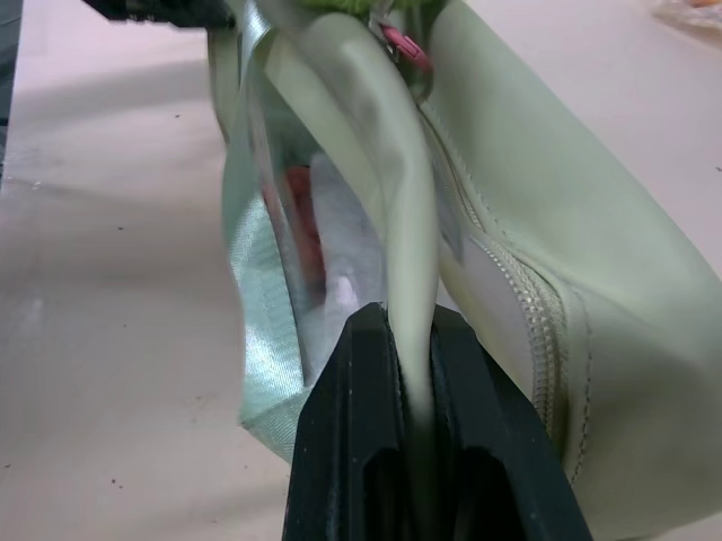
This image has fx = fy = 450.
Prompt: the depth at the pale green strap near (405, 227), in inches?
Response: Around 3 inches.

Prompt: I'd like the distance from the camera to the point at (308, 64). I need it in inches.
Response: Around 5 inches.

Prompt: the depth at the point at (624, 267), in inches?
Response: Around 3 inches.

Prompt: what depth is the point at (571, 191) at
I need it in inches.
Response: Around 4 inches.

